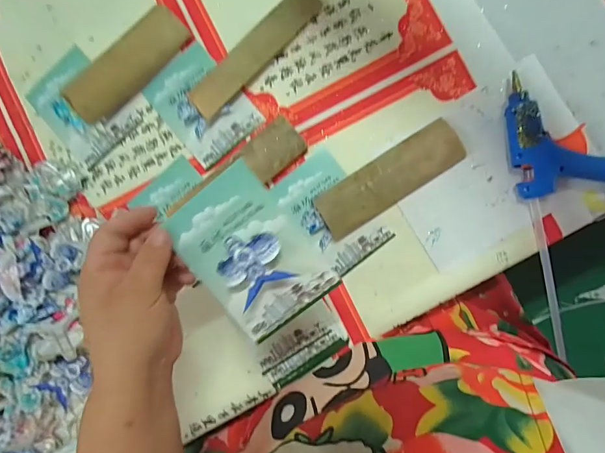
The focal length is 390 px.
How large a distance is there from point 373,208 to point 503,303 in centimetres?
21.6

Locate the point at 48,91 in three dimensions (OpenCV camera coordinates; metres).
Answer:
(-0.296, -0.158, 0.452)

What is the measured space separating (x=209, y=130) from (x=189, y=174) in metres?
0.053

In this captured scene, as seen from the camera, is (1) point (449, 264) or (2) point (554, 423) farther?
(1) point (449, 264)

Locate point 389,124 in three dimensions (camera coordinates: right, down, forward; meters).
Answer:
(0.094, -0.110, 0.413)

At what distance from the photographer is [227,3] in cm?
43.7

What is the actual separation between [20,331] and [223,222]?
26.4cm

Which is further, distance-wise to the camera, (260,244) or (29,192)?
(29,192)

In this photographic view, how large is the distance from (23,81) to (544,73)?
0.583 metres

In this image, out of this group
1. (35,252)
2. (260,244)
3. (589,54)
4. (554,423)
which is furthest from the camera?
(35,252)

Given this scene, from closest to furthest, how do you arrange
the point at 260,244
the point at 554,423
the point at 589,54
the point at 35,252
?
the point at 554,423, the point at 260,244, the point at 589,54, the point at 35,252

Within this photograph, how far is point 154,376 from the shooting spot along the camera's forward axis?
28.4 centimetres

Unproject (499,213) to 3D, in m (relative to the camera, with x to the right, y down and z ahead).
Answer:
(0.201, -0.013, 0.390)

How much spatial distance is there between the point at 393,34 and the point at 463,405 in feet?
1.199

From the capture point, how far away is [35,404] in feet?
1.353

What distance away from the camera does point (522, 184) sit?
378mm

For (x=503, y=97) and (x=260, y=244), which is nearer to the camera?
(x=260, y=244)

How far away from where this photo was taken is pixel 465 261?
1.290 feet

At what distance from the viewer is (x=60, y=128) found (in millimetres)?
448

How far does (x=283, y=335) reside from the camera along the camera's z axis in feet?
1.322

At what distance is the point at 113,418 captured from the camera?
0.268 metres

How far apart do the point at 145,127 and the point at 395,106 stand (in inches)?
11.04

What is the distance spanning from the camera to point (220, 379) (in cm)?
41.8
